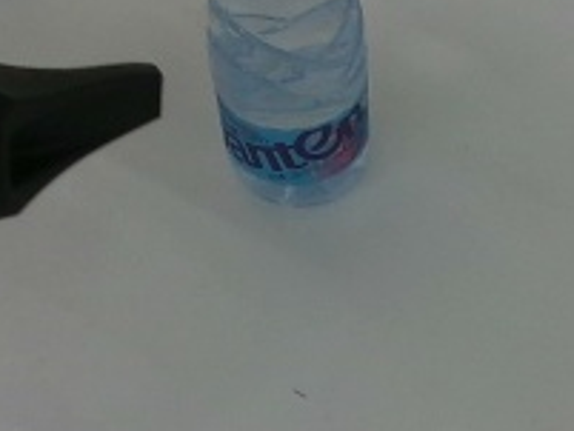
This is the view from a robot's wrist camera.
sensor-to-spot at pixel x=509, y=261 distance: 0.578 m
the spot at pixel x=101, y=295 camera depth: 0.571 m
the spot at pixel x=392, y=189 distance to camera: 0.602 m
the spot at pixel x=521, y=386 camera distance: 0.540 m
the spot at pixel x=506, y=166 distance to camera: 0.609 m
the spot at pixel x=49, y=429 distance from viewpoint: 0.535 m
camera range to the spot at pixel x=189, y=343: 0.557 m
